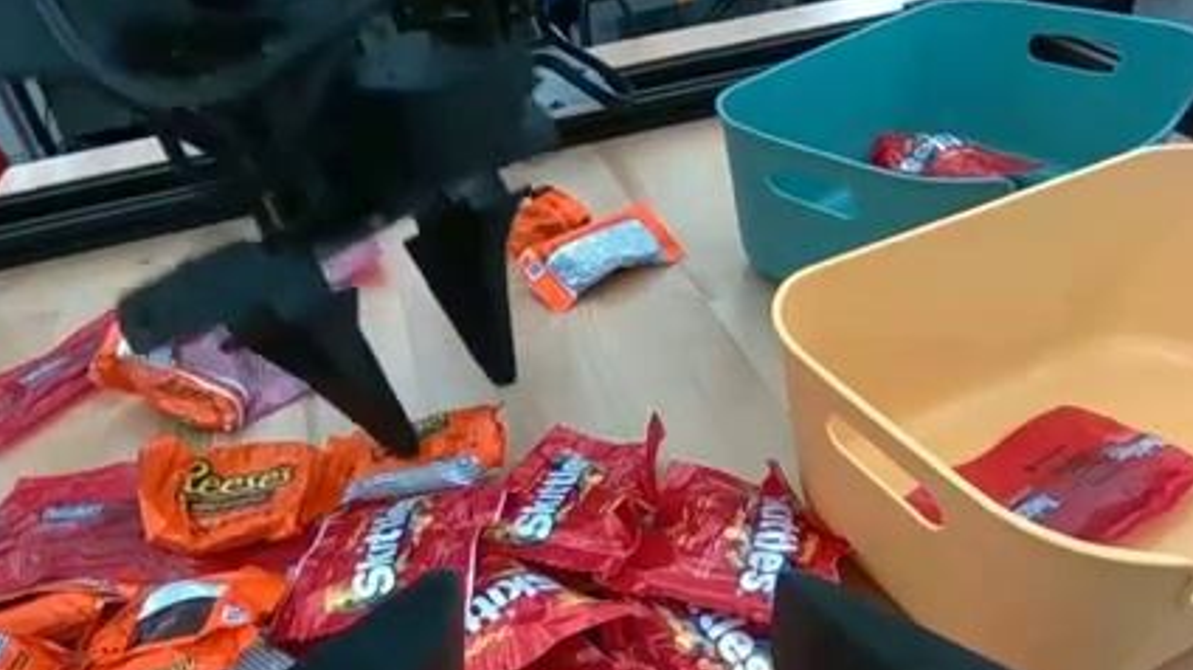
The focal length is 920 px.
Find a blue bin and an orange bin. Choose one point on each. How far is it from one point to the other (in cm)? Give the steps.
Blue bin: pixel (935, 71), depth ≈ 49.6 cm
Orange bin: pixel (1185, 294), depth ≈ 34.7 cm
Difference in the image plane ≈ 14.8 cm
Depth difference = 49.6 - 34.7 = 14.9 cm
Total distance = √(difference in the image plane² + depth difference²) = √(14.8² + 14.9²) = 21.0 cm
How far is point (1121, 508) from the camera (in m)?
0.293
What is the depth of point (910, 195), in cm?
34.3
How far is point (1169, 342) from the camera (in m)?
0.356
